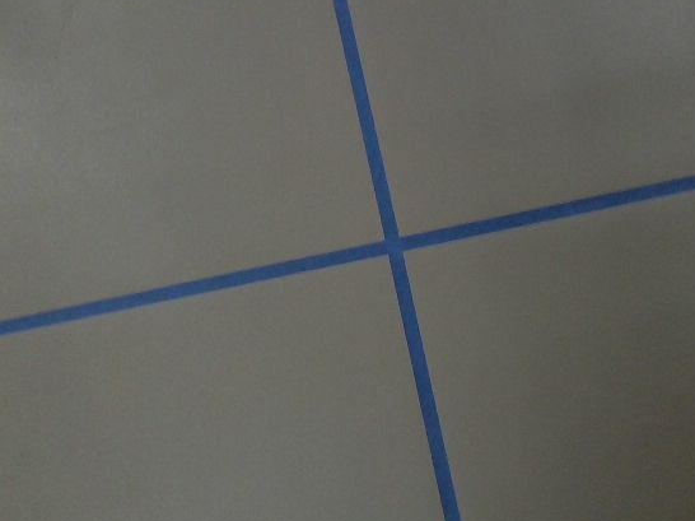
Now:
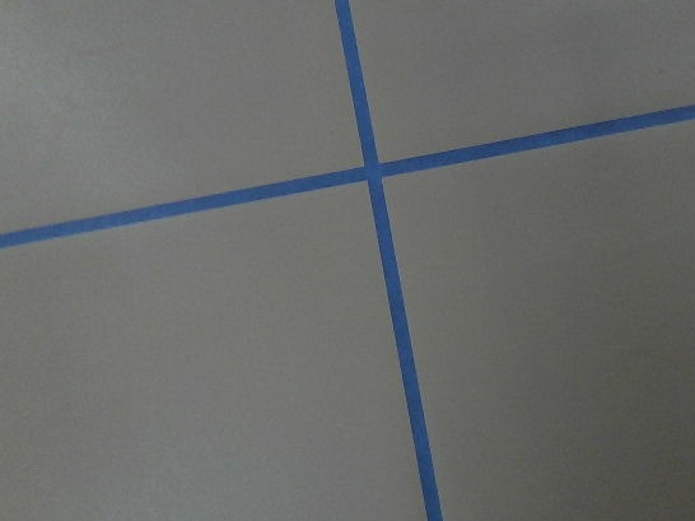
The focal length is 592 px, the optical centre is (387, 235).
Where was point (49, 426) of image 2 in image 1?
[67, 516]
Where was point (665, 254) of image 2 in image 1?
[694, 323]
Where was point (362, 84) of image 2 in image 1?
[379, 157]
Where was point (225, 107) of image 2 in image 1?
[242, 184]
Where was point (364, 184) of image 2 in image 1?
[385, 257]
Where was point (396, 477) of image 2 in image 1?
out of view
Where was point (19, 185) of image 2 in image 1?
[33, 268]
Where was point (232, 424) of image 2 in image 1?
[255, 511]
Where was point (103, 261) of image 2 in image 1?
[120, 344]
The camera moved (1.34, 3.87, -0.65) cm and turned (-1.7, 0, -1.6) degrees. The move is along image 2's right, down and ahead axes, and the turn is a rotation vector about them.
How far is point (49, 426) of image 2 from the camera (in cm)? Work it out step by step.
In image 1: (67, 516)
Lens distortion: small
Corrected for the turn = (67, 516) rotated by (1.7, 0, 1.6) degrees = (64, 486)
Shift in y = 486 - 426 = 60 px
Pixels from centre = 486 - 235 = 251 px
Depth = (focal length * move down - pixels from centre * move ahead) / shift = (592 * 3.87 - 251 * (-0.65)) / 60 = (2291.04 - (-163.15)) / 60 = 2454.19 / 60 = 40.9 cm
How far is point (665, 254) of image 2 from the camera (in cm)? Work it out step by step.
In image 1: (694, 323)
Lens distortion: small
Corrected for the turn = (694, 323) rotated by (1.7, 0, 1.6) degrees = (690, 314)
Shift in y = 314 - 254 = 60 px
Pixels from centre = 314 - 235 = 79 px
Depth = (focal length * move down - pixels from centre * move ahead) / shift = (592 * 3.87 - 79 * (-0.65)) / 60 = (2291.04 - (-51.35)) / 60 = 2342.39 / 60 = 39.0 cm
